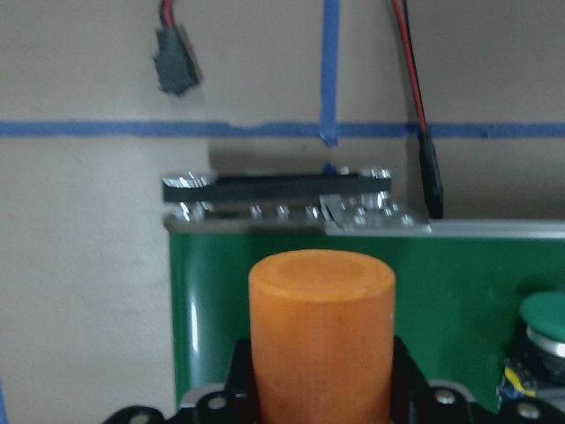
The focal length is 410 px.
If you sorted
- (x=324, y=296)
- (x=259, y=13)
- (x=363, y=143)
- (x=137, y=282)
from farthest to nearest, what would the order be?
1. (x=137, y=282)
2. (x=363, y=143)
3. (x=259, y=13)
4. (x=324, y=296)

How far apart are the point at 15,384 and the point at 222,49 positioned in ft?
0.944

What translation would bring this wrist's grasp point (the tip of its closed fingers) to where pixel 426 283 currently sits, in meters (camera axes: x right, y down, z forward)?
(0.060, -0.021, 0.049)

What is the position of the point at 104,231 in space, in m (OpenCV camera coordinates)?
(-0.122, 0.012, 0.277)

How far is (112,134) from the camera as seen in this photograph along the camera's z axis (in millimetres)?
261

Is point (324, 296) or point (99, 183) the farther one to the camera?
point (99, 183)

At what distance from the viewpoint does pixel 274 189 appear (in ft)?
0.692

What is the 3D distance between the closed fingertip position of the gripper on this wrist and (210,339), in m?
0.075

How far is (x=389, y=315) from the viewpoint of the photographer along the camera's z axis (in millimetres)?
123

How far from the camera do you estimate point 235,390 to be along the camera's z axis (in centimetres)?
11.5

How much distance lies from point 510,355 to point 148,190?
0.237m

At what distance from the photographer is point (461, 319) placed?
0.215m

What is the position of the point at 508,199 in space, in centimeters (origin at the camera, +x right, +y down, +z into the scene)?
(15.2, -1.0, 27.7)

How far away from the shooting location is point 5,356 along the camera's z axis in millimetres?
300

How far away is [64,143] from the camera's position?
0.858 ft

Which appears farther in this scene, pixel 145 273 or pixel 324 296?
pixel 145 273

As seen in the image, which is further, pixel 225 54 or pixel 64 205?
pixel 64 205

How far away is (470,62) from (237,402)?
9.52 inches

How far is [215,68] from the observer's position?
252mm

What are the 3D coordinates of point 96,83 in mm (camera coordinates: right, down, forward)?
(-116, -80, 253)

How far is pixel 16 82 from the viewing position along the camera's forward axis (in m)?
0.251

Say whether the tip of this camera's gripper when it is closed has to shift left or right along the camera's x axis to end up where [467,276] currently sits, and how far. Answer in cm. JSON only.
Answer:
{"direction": "right", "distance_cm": 8.1}

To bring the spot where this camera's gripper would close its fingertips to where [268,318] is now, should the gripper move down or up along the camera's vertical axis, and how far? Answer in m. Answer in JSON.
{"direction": "up", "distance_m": 0.027}

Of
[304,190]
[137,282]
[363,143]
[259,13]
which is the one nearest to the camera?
[304,190]

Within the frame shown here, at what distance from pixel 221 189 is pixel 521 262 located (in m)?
0.156

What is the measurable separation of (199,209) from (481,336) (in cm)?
16.3

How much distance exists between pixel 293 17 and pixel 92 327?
0.251 m
